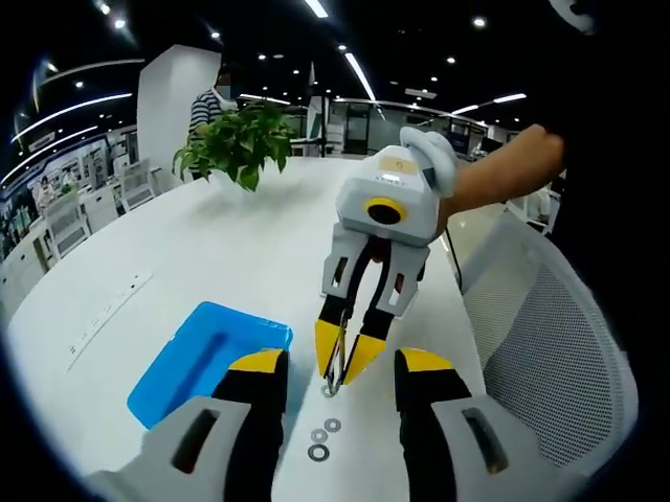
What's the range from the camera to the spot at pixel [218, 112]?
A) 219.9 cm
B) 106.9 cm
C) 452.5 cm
B)
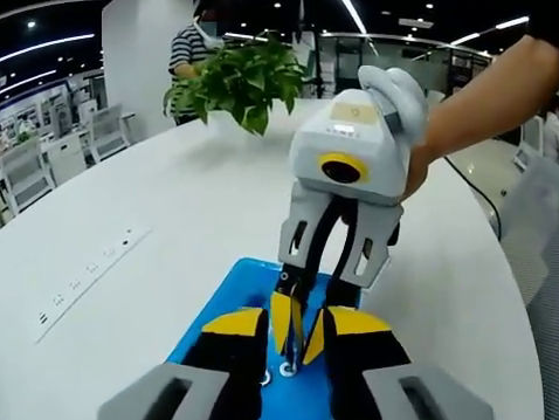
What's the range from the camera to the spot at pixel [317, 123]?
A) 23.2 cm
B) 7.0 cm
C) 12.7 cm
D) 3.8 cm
C)
